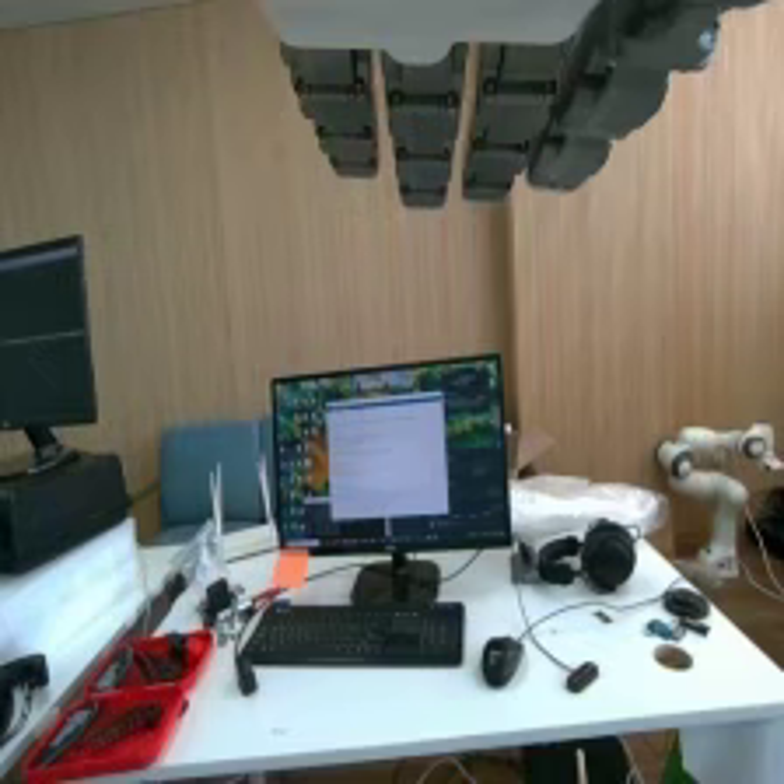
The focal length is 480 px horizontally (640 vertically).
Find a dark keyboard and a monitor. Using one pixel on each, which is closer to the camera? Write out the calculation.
Dark keyboard: pixel (390, 635), depth ≈ 94.8 cm
Monitor: pixel (397, 460), depth ≈ 108.8 cm
Comparison: 94.8 < 108.8
Answer: dark keyboard
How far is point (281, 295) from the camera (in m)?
2.72
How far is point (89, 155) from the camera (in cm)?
268.6
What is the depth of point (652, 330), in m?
2.60
